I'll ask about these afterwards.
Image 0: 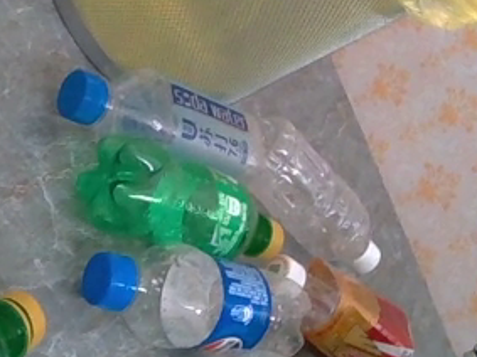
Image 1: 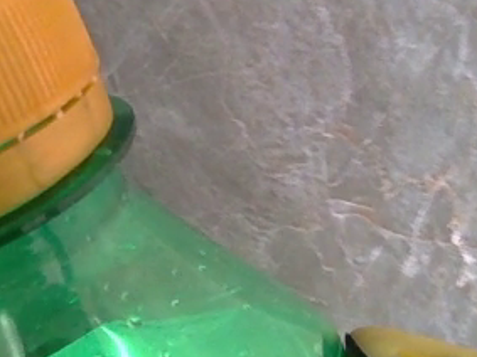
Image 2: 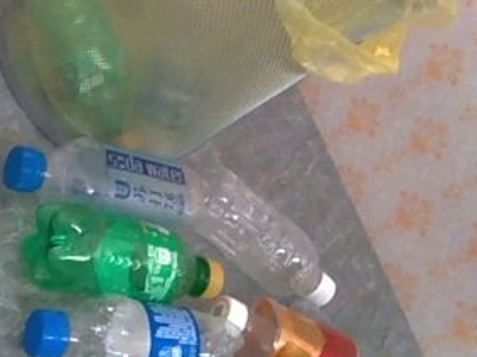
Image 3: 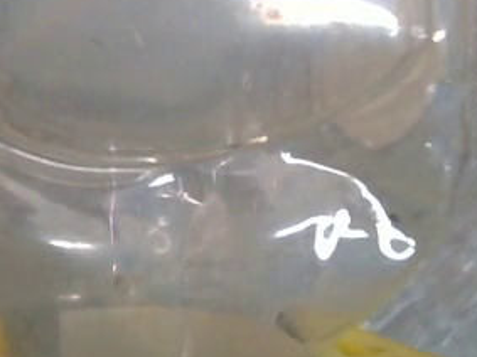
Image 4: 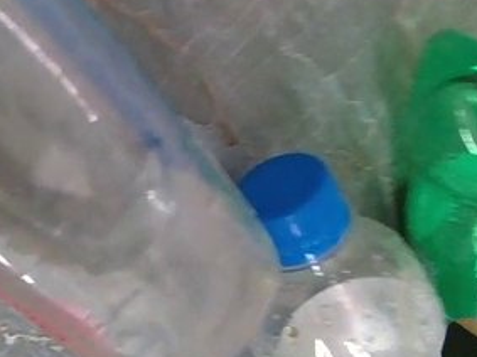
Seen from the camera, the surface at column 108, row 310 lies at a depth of 13.2 cm.
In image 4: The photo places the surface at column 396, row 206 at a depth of 26.8 cm.
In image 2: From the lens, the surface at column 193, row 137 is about 55.2 cm away.
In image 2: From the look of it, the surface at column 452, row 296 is 82.7 cm from the camera.
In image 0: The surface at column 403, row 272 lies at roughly 74.0 cm from the camera.
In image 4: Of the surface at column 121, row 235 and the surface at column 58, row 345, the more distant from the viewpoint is the surface at column 58, row 345.
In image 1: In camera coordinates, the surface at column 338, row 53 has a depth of 14.7 cm.
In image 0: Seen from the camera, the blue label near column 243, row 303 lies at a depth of 40.3 cm.
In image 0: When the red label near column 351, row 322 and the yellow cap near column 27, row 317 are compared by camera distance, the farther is the red label.
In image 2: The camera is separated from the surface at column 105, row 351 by 42.9 cm.
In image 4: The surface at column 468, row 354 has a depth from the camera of 9.2 cm.
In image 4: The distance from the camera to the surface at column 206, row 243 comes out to 14.1 cm.
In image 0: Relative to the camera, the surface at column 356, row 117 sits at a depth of 82.4 cm.
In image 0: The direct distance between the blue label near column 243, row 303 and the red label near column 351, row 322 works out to 12.9 cm.
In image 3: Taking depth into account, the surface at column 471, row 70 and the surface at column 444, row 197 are 5.0 cm apart.
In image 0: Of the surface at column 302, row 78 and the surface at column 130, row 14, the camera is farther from the surface at column 302, row 78.
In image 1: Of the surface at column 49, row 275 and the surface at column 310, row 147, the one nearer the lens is the surface at column 49, row 275.
